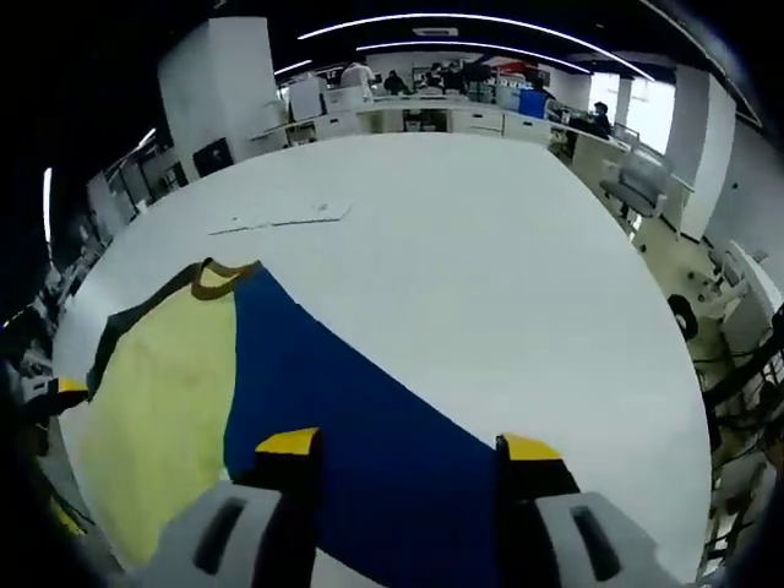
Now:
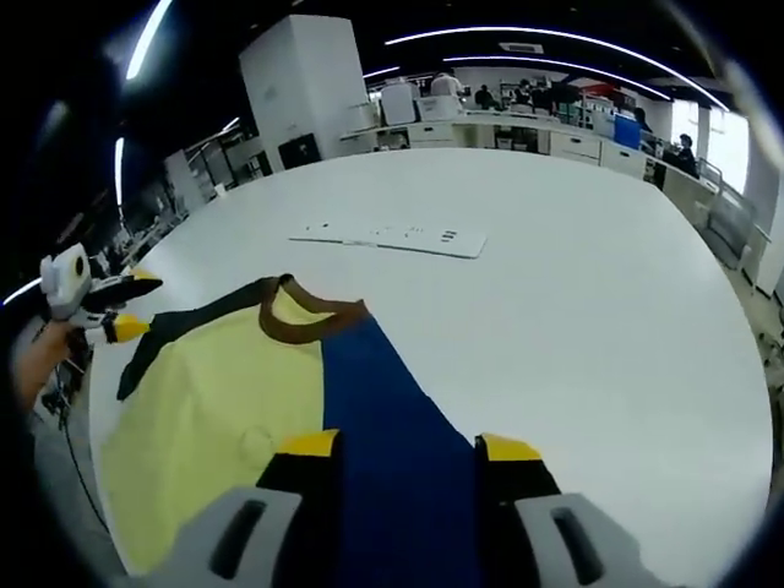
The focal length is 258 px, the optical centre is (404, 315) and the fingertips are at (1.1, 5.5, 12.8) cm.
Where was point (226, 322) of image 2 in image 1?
[167, 302]
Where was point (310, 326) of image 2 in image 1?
[227, 284]
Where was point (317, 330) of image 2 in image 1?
[232, 285]
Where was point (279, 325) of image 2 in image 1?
[207, 290]
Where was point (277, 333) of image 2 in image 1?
[205, 296]
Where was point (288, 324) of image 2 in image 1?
[213, 287]
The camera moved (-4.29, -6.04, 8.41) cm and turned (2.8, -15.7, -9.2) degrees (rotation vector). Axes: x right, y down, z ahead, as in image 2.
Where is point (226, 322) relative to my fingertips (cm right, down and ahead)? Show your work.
Match in image 1: (167, 302)
Lens distortion: too large to triangulate
Depth by eye: about 25.4 cm
Right of the camera: about -21.2 cm
Down from the camera: about 0.9 cm
From the fingertips = (right, down, depth) - fingertips = (-21.2, 0.9, 25.4) - (1.1, 5.5, 12.8) = (-22.3, -4.6, 12.6) cm
Between the fingers? no
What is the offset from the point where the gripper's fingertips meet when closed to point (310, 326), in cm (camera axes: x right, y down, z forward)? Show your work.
Match in image 1: (227, 284)
Lens distortion: too large to triangulate
Depth by eye: about 21.9 cm
Right of the camera: about -8.4 cm
Down from the camera: about 1.0 cm
From the fingertips = (right, down, depth) - fingertips = (-8.4, 1.0, 21.9) - (1.1, 5.5, 12.8) = (-9.5, -4.5, 9.1) cm
Between the fingers? no
